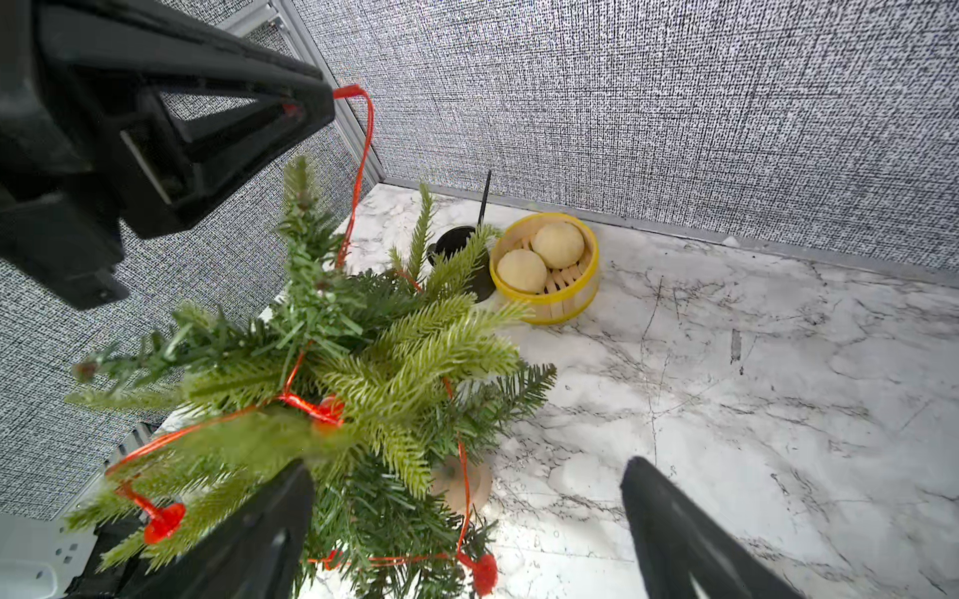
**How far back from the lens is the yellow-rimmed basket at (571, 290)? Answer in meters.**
~0.461 meters

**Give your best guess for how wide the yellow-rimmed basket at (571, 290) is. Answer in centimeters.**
~15.7 centimeters

